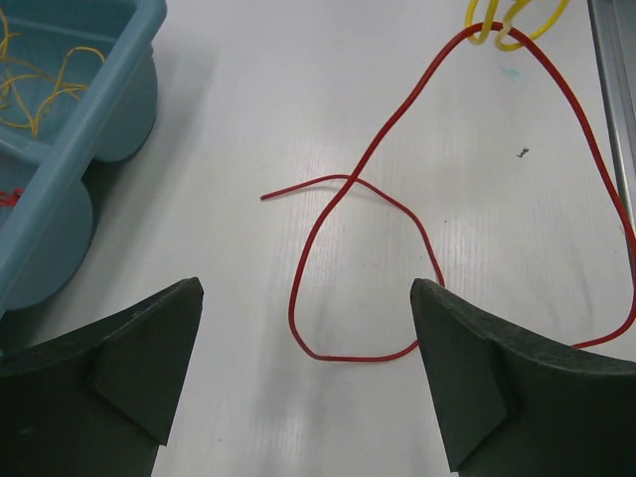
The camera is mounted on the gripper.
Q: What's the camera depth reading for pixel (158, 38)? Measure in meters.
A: Approximately 0.387 metres
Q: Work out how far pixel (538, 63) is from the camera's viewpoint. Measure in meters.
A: Approximately 0.345 metres
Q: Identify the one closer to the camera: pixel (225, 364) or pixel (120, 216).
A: Pixel (225, 364)
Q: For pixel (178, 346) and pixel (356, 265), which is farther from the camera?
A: Pixel (356, 265)
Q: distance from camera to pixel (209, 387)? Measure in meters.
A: Approximately 0.265 metres
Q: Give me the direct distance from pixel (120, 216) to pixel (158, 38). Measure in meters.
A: Approximately 0.196 metres
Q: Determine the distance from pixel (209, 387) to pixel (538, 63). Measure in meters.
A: Approximately 0.384 metres
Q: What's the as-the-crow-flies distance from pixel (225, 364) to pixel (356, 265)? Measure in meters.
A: Approximately 0.117 metres
